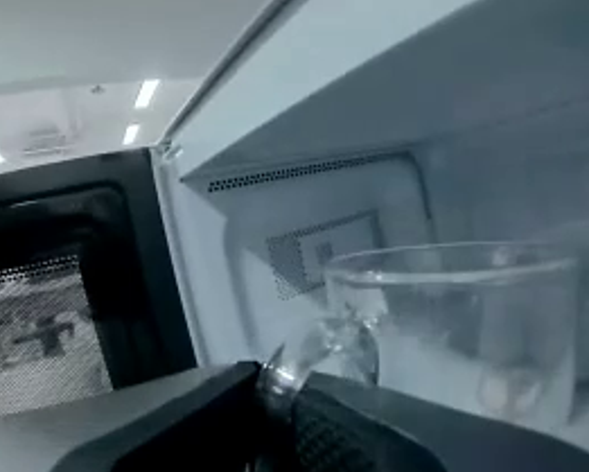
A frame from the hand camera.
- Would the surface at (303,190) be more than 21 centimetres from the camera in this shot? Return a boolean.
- true
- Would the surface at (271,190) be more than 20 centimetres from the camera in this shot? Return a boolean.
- true
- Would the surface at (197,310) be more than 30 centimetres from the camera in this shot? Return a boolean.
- false
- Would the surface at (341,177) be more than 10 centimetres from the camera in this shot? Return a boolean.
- true
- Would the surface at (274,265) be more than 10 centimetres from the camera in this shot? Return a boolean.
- true
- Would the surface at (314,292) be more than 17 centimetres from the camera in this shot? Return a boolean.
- true
